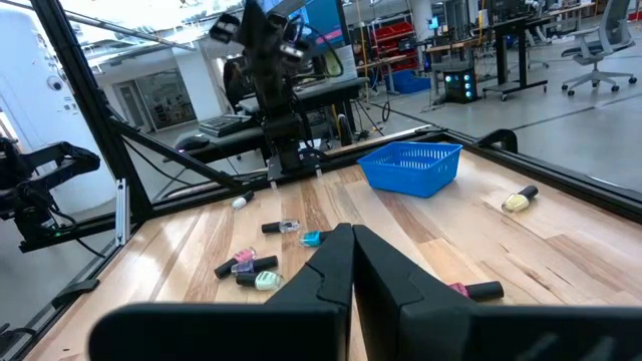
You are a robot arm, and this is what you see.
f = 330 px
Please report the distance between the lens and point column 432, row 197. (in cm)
52 centimetres

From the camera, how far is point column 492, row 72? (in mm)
5003 millimetres

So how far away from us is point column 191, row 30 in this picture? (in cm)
449 centimetres

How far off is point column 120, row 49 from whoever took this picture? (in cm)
425 centimetres

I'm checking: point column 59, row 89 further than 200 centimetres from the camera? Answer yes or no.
Yes

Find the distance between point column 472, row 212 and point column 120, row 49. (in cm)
509 centimetres

